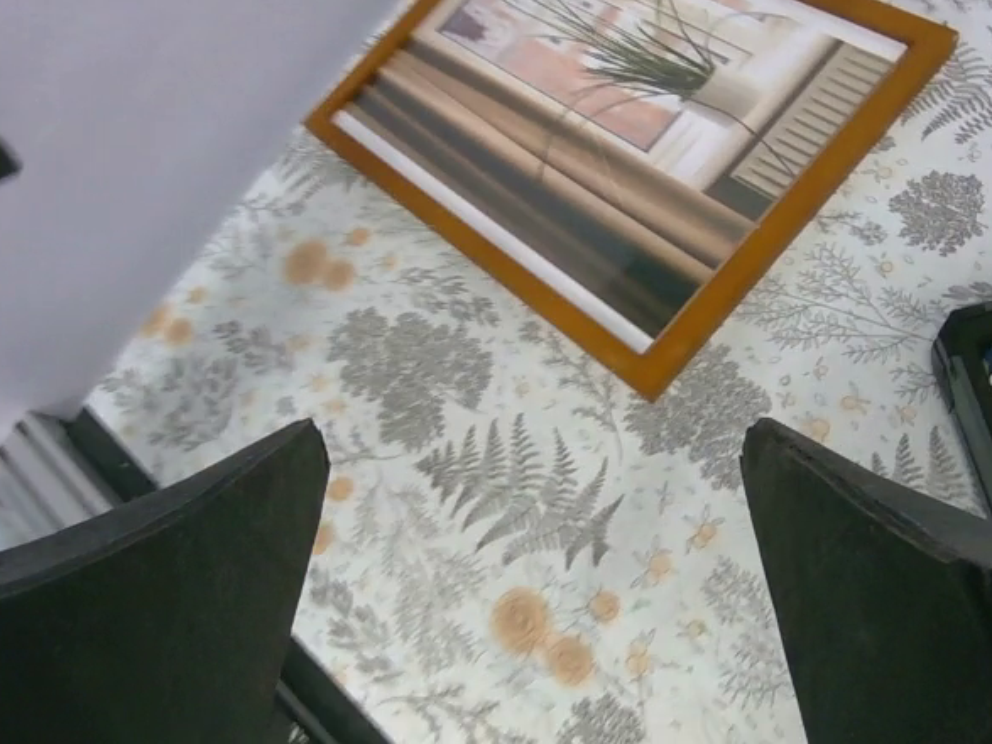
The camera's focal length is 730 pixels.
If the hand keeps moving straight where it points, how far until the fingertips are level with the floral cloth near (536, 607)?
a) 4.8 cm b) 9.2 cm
b
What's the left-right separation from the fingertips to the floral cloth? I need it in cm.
0.1 cm right
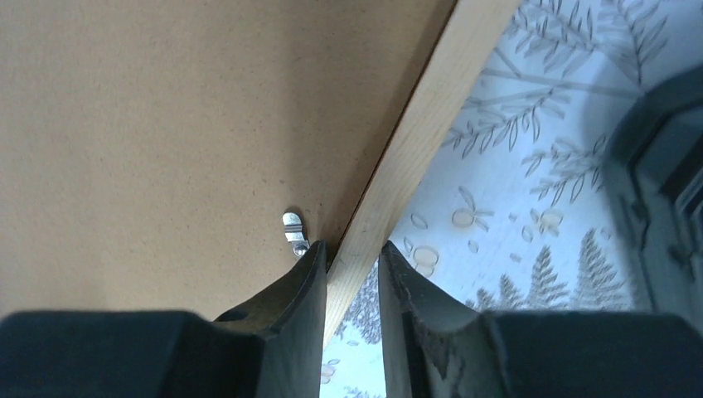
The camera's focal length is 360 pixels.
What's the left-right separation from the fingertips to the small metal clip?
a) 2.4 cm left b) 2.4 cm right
a
